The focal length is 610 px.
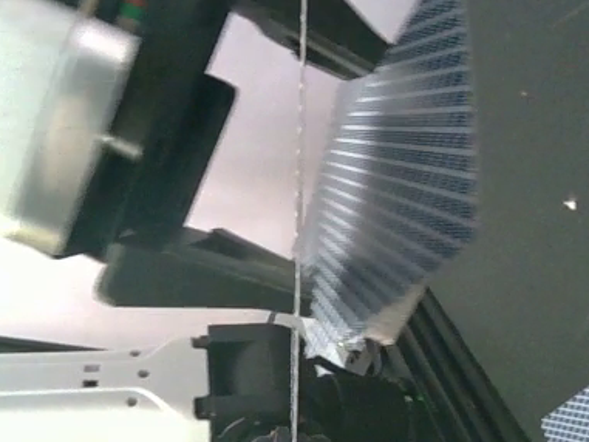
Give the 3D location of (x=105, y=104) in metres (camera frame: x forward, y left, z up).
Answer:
(0.104, 0.032, 0.020)

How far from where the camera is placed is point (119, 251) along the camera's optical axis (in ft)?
0.521

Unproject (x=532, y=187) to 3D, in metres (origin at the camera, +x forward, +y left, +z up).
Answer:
(0.359, -0.139, 0.019)

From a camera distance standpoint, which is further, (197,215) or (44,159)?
(197,215)

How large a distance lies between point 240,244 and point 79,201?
8.5 cm

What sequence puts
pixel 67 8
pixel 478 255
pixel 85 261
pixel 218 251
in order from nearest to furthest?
pixel 67 8 → pixel 218 251 → pixel 478 255 → pixel 85 261

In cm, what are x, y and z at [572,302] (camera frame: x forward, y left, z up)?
(31.1, -14.2, -4.2)

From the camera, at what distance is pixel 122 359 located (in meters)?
0.353

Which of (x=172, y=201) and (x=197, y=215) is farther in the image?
(x=197, y=215)

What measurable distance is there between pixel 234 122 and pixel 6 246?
0.274 meters

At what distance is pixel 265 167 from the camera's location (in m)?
0.654

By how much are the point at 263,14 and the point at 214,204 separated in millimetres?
516

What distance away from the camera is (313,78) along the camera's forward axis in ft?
2.009

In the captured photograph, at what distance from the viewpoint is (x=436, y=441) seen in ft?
1.217

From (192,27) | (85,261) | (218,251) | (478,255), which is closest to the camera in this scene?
(192,27)

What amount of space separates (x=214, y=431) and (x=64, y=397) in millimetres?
85

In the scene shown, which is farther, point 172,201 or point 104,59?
point 172,201

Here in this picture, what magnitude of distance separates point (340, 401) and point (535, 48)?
0.249 meters

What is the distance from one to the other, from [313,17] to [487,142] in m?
0.285

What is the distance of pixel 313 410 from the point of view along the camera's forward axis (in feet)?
1.183

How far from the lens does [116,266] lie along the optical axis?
159mm

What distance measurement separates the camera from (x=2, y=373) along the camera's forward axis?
33.5 cm

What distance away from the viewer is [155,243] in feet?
0.540
